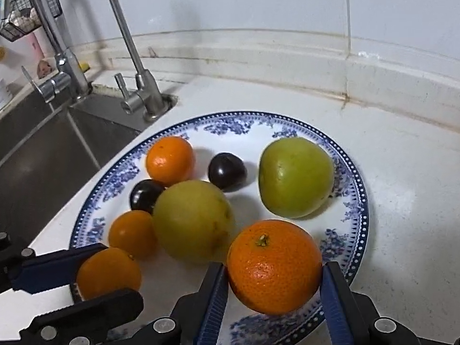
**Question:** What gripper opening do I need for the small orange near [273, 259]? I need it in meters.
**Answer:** 0.037 meters

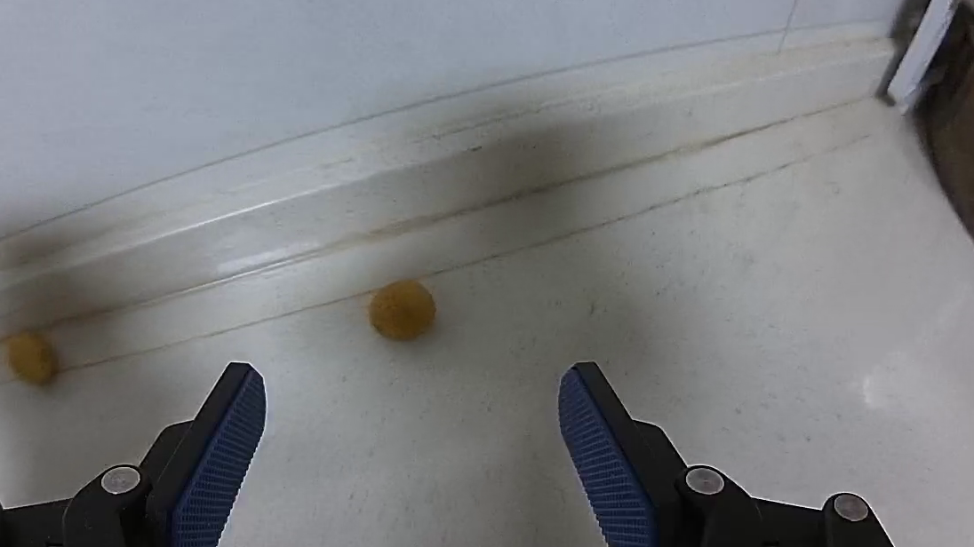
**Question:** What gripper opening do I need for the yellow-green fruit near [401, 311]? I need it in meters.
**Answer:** 0.027 meters

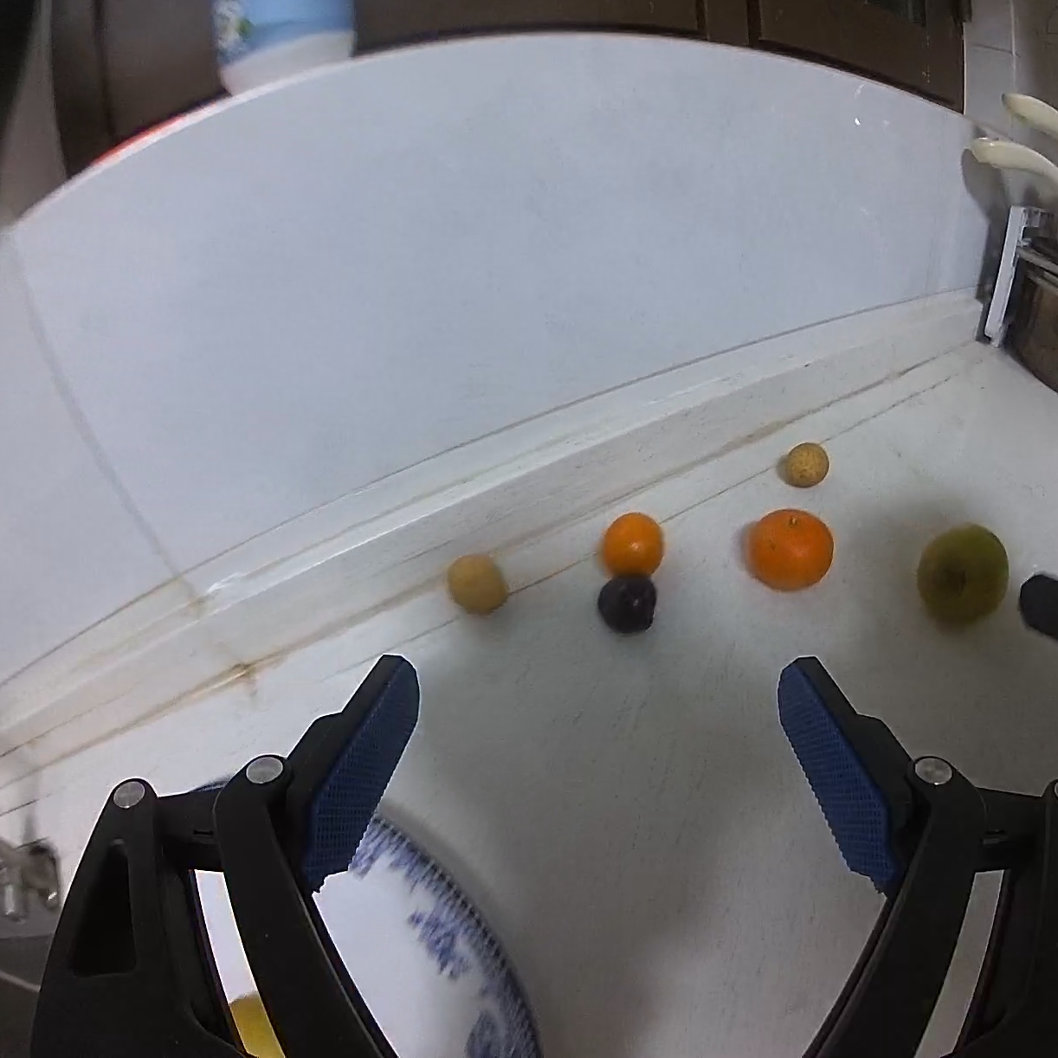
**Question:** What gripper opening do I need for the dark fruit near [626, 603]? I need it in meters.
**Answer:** 0.026 meters

